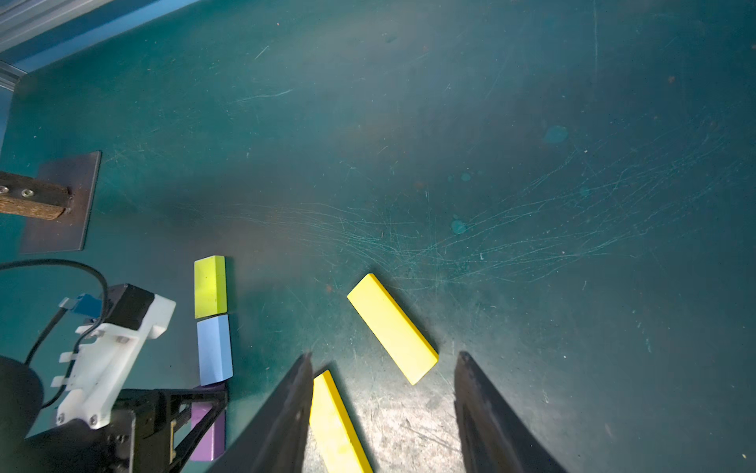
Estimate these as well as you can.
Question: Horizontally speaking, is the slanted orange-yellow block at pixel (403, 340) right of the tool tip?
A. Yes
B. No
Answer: A.

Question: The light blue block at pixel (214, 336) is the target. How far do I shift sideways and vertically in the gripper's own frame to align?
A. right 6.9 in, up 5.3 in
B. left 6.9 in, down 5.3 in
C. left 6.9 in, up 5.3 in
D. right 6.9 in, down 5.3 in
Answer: B.

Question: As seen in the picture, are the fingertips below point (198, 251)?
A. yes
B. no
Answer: A.

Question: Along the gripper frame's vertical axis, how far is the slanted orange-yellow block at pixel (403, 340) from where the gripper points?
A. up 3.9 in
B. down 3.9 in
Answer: B.

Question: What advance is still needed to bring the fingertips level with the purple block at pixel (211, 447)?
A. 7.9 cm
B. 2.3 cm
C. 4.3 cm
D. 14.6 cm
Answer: A.

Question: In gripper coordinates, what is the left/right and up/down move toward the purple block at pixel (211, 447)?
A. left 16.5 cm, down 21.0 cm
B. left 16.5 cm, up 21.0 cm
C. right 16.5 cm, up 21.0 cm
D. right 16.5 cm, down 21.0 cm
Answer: A.

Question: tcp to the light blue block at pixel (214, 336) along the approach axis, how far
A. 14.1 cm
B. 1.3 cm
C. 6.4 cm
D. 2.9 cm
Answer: A.

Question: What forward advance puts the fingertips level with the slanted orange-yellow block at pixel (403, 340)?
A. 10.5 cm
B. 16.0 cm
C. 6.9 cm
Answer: A.

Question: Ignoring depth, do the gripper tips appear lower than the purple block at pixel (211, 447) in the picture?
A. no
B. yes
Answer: A.

